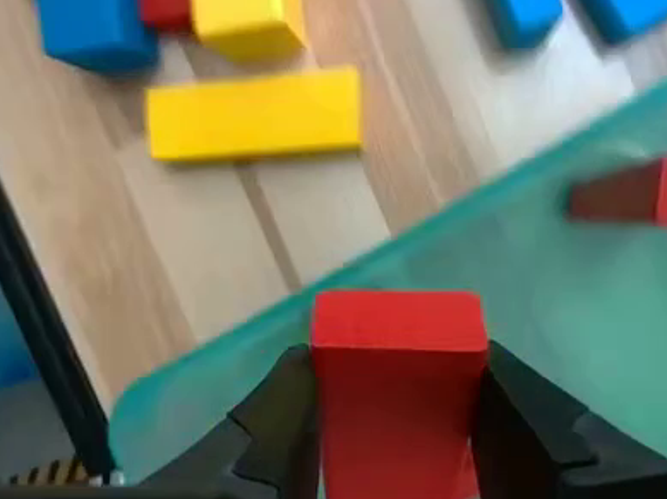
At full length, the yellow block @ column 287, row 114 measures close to 7 centimetres.
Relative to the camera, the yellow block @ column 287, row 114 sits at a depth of 19 centimetres.
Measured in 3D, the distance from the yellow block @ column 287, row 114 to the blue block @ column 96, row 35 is 7 centimetres.
